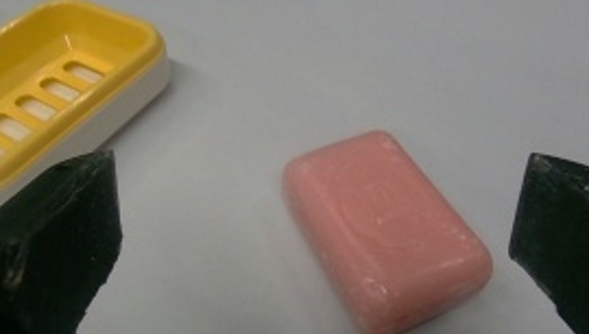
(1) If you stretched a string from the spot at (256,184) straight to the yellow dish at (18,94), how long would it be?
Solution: Straight line: 14.5 centimetres.
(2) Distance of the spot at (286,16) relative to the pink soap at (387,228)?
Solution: Roughly 19.6 centimetres.
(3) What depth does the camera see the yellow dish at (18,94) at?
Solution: I'd say 25.3 centimetres.
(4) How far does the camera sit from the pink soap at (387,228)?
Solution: About 17.8 centimetres.
